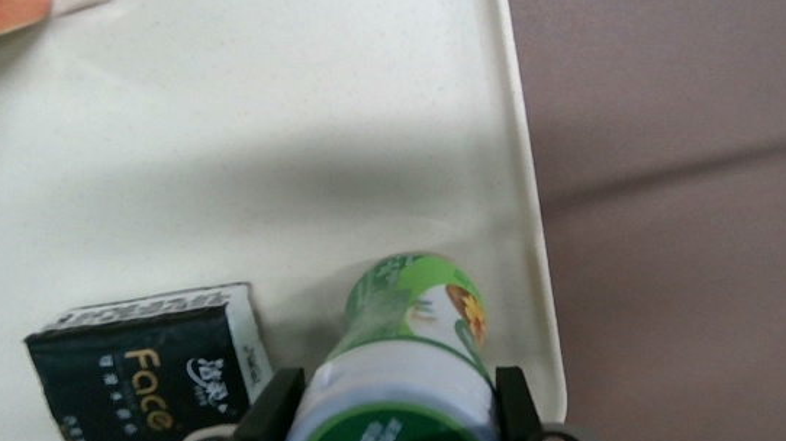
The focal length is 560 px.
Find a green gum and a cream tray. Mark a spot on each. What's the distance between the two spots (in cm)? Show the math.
Green gum: at (403, 412), depth ≈ 12.4 cm
Cream tray: at (331, 66), depth ≈ 19.2 cm
Difference in the image plane ≈ 9.8 cm
Depth difference = 19.2 - 12.4 = 6.8 cm
Distance = √(difference in the image plane² + depth difference²) = √(9.8² + 6.8²) = 11.9 cm
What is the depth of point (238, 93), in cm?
19.4
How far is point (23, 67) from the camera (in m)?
0.192
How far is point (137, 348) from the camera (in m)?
0.188
